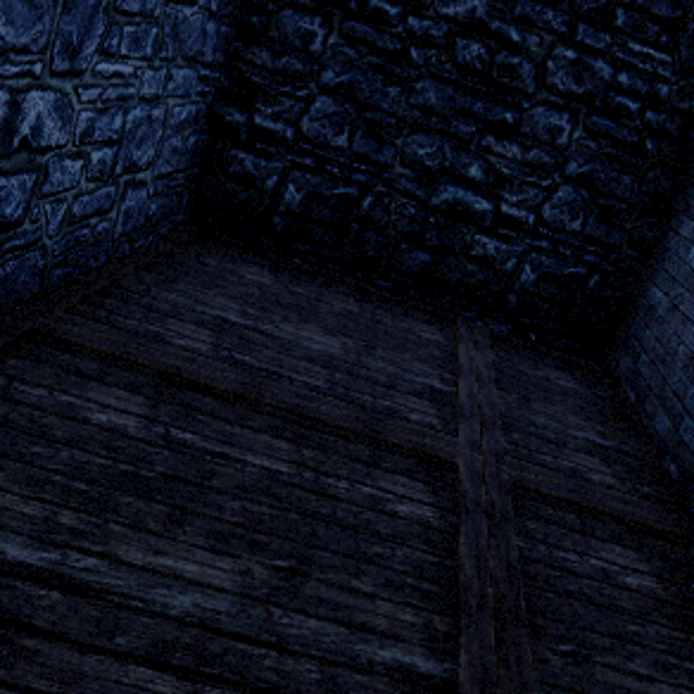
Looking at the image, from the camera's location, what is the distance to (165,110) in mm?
6482

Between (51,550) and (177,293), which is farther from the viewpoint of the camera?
(177,293)

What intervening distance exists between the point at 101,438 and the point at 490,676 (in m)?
2.20

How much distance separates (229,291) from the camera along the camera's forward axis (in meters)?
6.49

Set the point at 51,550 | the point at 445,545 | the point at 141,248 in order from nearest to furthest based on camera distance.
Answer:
the point at 51,550 → the point at 445,545 → the point at 141,248

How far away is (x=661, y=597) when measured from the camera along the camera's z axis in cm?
403

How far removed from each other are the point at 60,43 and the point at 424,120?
3913 millimetres

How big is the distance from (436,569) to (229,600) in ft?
3.45

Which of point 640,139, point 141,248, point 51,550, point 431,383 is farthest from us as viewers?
point 640,139

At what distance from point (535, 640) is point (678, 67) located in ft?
20.6

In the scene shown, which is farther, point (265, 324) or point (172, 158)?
point (172, 158)

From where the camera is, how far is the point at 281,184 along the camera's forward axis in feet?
26.0

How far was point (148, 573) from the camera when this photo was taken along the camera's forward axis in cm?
319

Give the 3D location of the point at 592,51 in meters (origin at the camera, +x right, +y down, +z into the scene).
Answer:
(2.49, -2.97, 7.34)

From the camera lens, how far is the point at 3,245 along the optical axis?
187 inches

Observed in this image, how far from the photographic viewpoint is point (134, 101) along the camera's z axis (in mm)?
5819

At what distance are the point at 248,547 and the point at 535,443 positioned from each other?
2696mm

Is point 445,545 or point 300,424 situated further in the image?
point 300,424

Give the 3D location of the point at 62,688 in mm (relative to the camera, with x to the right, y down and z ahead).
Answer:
(-882, 1094, 2618)

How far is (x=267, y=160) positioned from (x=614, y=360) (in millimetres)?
4178

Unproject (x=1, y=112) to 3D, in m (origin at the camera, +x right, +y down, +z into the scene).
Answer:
(-1.71, -1.19, 4.24)

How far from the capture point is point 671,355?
6.41 m

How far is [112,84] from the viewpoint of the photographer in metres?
5.39
